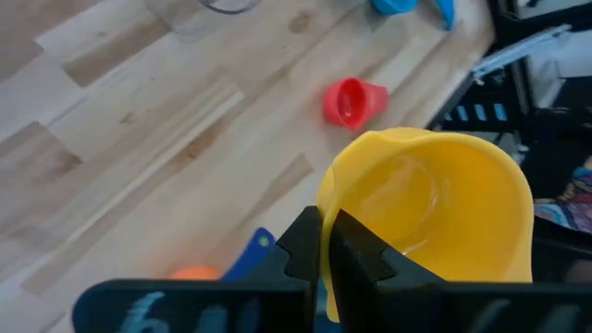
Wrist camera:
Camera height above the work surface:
304 mm.
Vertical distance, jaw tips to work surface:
222 mm.
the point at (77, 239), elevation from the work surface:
0 mm.
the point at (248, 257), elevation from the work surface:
54 mm.
